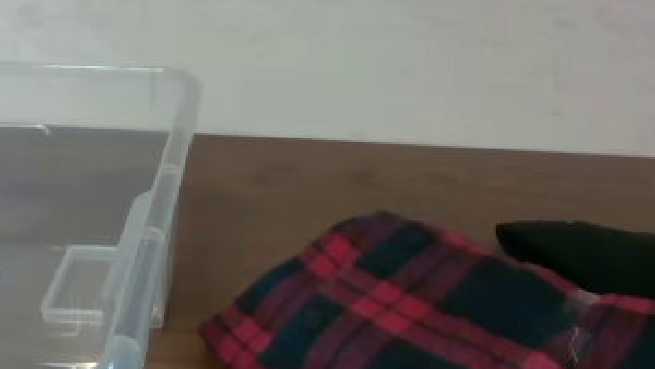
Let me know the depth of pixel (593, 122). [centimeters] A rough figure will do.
66

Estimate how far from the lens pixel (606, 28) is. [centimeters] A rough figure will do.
62

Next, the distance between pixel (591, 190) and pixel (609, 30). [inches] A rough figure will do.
6

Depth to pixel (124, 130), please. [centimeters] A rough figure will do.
34

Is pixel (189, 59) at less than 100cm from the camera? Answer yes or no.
Yes.

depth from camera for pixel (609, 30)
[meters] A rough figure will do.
0.62

